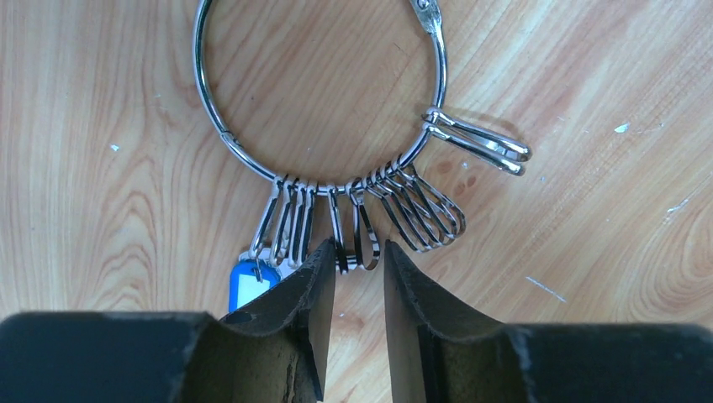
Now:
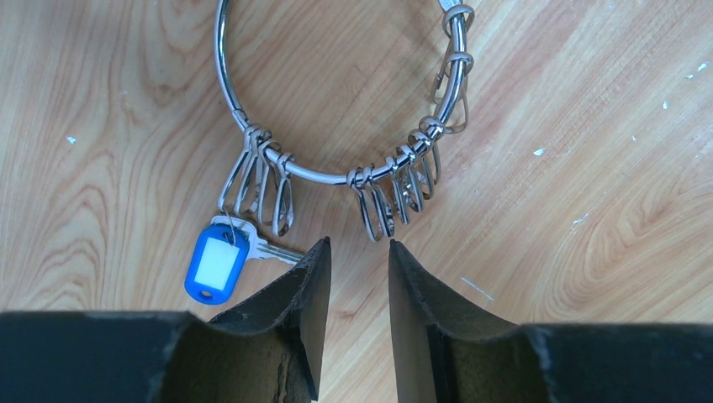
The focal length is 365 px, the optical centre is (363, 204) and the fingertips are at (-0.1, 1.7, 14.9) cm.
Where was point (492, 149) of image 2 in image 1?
[561, 128]
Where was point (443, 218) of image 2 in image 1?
[504, 211]
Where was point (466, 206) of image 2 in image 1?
[530, 197]
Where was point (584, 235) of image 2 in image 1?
[682, 225]
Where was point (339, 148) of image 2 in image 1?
[381, 138]
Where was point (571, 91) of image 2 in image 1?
[666, 49]
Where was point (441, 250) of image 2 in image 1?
[502, 247]
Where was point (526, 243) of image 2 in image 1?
[606, 236]
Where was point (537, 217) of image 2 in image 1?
[620, 205]
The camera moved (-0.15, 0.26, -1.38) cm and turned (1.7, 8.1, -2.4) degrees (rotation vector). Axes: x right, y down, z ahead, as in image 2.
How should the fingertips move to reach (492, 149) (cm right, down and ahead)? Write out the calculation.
Same point in image 1: (561, 128)
Lens distortion: small
Without the rotation = (561, 128) rotated by (-1.7, -8.1, 2.4) degrees = (500, 150)
Parallax in x = 500 − 492 = 8 px, too small to triangulate
Depth ≈ 14.4 cm
Right of the camera = (x − centre x) × depth / focal length = (492 − 363) × 14.4 / 365 = 5.1 cm
Down from the camera = (y − centre y) × depth / focal length = (149 − 204) × 14.4 / 365 = -2.2 cm
Offset = (right, down, depth) − fingertips = (5.1, -2.2, 14.4) − (-0.1, 1.7, 14.9) = (5.2, -3.9, -0.5) cm
Would closing now pinch that exact spot? no
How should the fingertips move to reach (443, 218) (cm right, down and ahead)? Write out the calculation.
Same point in image 1: (504, 211)
Lens distortion: small
Without the rotation = (504, 211) rotated by (-1.7, -8.1, 2.4) degrees = (447, 226)
Parallax in y = 226 − 218 = 8 px, too small to triangulate
Depth ≈ 15.8 cm
Right of the camera = (x − centre x) × depth / focal length = (443 − 363) × 15.8 / 365 = 3.5 cm
Down from the camera = (y − centre y) × depth / focal length = (218 − 204) × 15.8 / 365 = 0.6 cm
Offset = (right, down, depth) − fingertips = (3.5, 0.6, 15.8) − (-0.1, 1.7, 14.9) = (3.6, -1.1, 0.9) cm
Would closing now pinch that exact spot? maybe
